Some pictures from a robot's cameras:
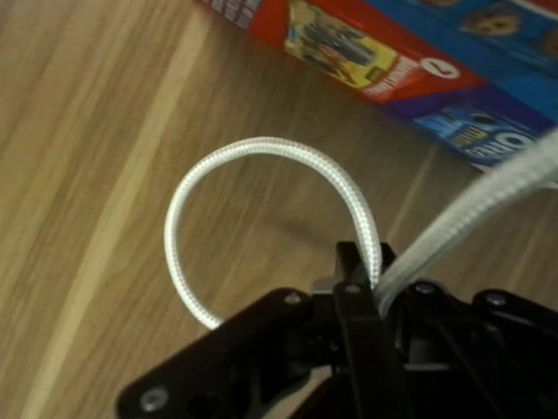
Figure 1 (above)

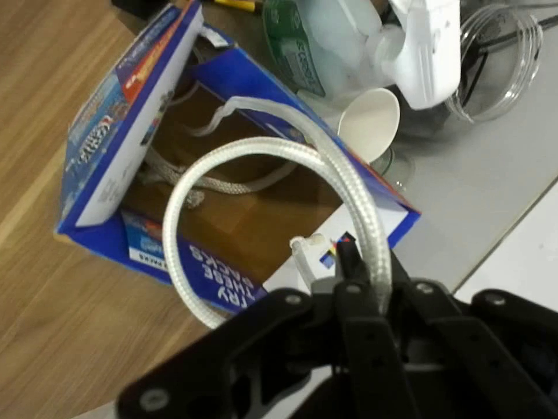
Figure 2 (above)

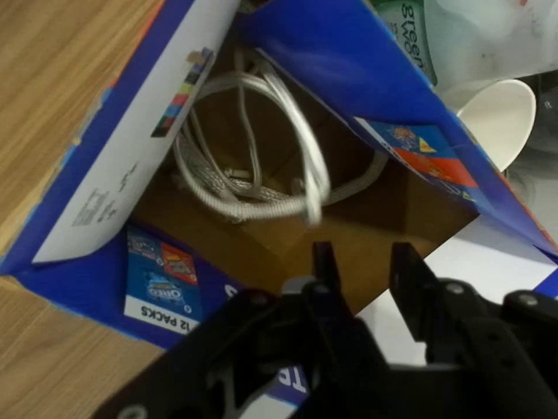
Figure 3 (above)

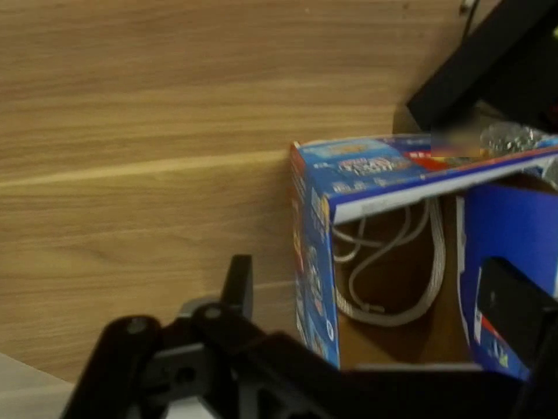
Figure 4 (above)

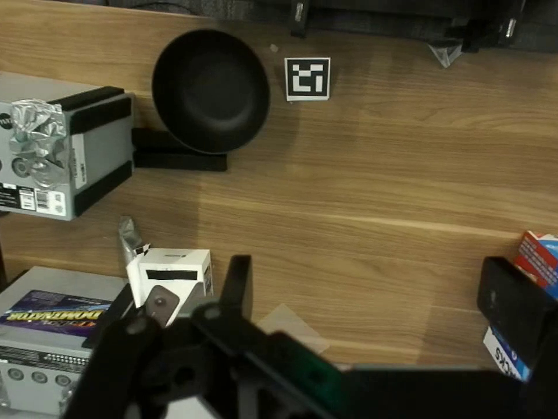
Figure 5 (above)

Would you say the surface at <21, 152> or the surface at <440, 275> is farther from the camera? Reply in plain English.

Comparing the surface at <440, 275> and the surface at <21, 152>, the more distant object is the surface at <440, 275>.

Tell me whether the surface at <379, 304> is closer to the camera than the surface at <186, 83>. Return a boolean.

False

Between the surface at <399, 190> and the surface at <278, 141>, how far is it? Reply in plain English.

A string stretched from the surface at <278, 141> to the surface at <399, 190> would measure 216mm.

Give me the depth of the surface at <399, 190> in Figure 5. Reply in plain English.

Relative to the camera, the surface at <399, 190> in Figure 5 sits at a depth of 704mm.

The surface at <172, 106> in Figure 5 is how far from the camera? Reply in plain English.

From where the picture was taken, the surface at <172, 106> in Figure 5 is about 643mm away.

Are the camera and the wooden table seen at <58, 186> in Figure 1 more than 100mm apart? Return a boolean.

True

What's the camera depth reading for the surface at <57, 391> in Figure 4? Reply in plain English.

The camera depth at the surface at <57, 391> in Figure 4 is 564mm.

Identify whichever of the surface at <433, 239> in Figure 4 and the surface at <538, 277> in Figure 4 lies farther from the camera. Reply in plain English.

Depth comparison of the surface at <433, 239> in Figure 4 and the surface at <538, 277> in Figure 4: the farther is the surface at <433, 239> in Figure 4.

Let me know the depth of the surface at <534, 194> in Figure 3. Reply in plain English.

The surface at <534, 194> in Figure 3 lies at roughly 448mm from the camera.

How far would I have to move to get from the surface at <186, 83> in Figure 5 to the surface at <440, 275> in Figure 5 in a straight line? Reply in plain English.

The estimated distance from the surface at <440, 275> in Figure 5 to the surface at <186, 83> in Figure 5 is 539mm.

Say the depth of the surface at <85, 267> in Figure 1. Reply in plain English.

The range from the camera to the surface at <85, 267> in Figure 1 is 237mm.

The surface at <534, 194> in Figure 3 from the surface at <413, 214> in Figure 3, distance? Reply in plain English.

The direct distance between the surface at <534, 194> in Figure 3 and the surface at <413, 214> in Figure 3 works out to 175mm.

